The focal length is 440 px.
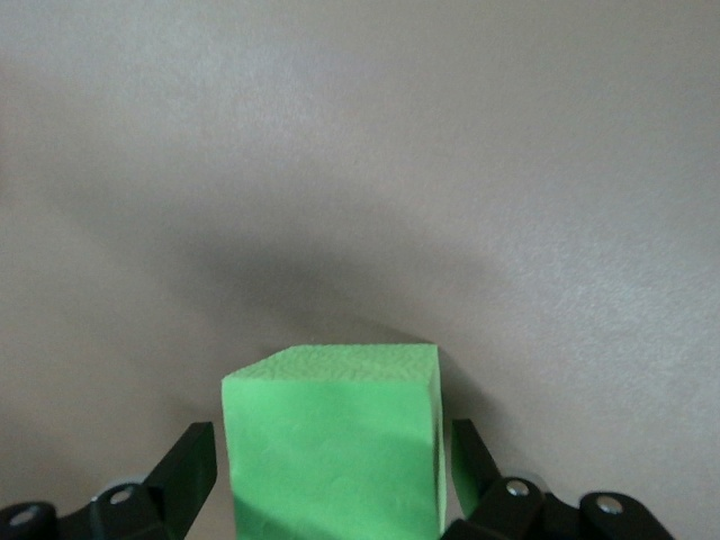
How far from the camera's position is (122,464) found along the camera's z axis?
0.653 feet

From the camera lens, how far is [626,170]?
0.158 metres

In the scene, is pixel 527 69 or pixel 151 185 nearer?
pixel 527 69

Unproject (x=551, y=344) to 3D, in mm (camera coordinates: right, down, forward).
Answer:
(71, 27, 163)

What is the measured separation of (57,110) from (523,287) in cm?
22.6

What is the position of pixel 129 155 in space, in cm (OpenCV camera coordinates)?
(-10.7, -5.3, 19.8)

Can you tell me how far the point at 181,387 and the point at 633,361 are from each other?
18.4 centimetres

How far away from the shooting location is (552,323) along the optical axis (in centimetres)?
16.3

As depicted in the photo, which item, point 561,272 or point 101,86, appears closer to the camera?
point 561,272

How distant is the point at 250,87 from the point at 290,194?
0.164ft

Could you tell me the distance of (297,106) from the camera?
182 millimetres

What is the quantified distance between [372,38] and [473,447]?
0.157 meters

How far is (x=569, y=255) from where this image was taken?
161 mm

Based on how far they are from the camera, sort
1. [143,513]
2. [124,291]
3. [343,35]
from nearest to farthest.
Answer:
[143,513], [343,35], [124,291]

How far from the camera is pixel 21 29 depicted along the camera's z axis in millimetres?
209

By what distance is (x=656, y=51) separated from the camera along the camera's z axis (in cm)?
15.6

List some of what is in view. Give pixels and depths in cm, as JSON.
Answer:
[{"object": "green block", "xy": [333, 450], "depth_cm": 11.5}]

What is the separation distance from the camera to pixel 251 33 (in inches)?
7.31
